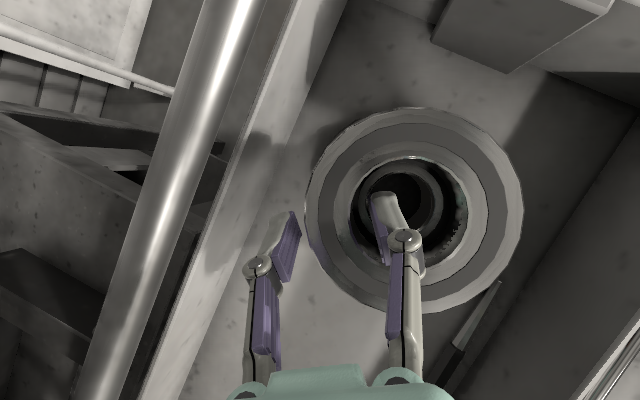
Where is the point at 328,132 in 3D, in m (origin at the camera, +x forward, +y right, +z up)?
(0.216, 0.007, 0.052)

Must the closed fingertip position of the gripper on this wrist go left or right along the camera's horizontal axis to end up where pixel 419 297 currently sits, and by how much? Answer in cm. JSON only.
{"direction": "right", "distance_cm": 2.3}

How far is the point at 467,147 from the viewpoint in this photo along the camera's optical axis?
109 millimetres

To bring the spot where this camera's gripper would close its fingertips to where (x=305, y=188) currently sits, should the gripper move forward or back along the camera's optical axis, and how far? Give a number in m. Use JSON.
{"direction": "forward", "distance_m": 0.096}

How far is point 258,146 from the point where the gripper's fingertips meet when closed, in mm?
77

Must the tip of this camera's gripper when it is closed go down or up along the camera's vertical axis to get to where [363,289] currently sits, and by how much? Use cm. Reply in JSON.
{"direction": "down", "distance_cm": 2.5}

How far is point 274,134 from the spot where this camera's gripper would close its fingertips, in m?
0.090

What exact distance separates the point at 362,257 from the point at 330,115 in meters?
0.129

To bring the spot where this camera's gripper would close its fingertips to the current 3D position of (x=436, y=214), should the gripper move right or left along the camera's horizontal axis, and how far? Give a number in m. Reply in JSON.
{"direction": "right", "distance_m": 0.052}

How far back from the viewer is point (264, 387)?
6.5cm

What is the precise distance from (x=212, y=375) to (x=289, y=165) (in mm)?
212

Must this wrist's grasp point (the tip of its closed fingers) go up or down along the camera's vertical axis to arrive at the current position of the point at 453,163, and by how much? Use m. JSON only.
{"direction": "up", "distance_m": 0.029}

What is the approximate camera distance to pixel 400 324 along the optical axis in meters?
0.070

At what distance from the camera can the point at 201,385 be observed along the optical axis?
0.267 m

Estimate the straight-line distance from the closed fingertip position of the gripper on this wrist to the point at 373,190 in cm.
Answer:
8.6

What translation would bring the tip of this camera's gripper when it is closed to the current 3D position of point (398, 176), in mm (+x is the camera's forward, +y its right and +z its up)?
(71, 51, 32)

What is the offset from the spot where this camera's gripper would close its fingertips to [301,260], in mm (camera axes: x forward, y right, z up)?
(105, -21, -36)

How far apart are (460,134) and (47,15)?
3.689ft

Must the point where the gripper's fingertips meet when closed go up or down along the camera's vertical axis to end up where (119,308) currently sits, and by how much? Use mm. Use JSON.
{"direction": "down", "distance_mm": 38}

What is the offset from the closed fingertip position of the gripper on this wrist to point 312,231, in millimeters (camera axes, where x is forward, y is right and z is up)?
(-4, -9, 1)
